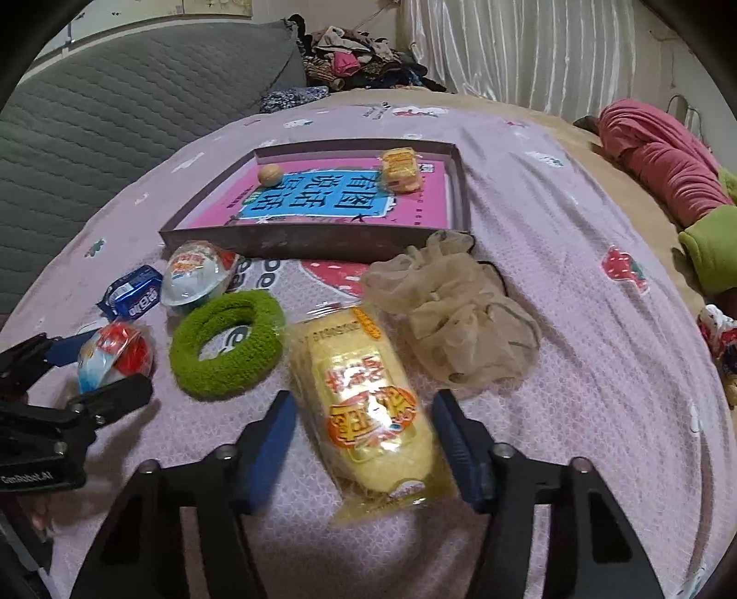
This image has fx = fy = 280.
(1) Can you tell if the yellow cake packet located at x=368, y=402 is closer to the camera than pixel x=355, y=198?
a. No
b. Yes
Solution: b
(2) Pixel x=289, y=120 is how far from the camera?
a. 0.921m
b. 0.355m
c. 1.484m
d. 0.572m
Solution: d
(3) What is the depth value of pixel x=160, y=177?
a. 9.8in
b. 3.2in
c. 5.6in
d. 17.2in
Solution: d
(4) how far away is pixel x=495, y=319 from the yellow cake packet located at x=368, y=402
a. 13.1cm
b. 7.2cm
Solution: b
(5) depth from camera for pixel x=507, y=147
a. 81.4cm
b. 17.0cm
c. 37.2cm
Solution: c
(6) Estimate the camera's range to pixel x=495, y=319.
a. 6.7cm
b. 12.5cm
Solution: b
